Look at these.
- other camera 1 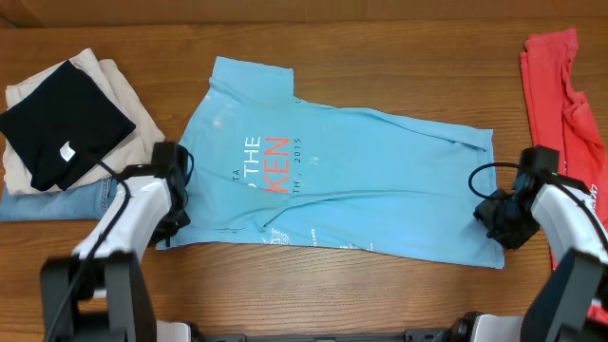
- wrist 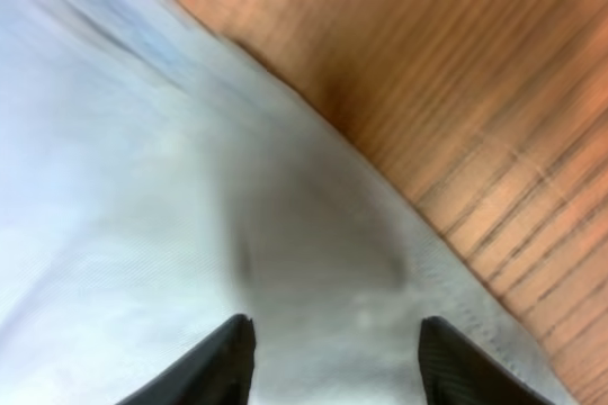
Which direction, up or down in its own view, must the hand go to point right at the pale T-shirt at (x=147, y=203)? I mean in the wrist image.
It's up.
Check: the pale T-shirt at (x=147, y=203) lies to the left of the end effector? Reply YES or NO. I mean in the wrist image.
YES
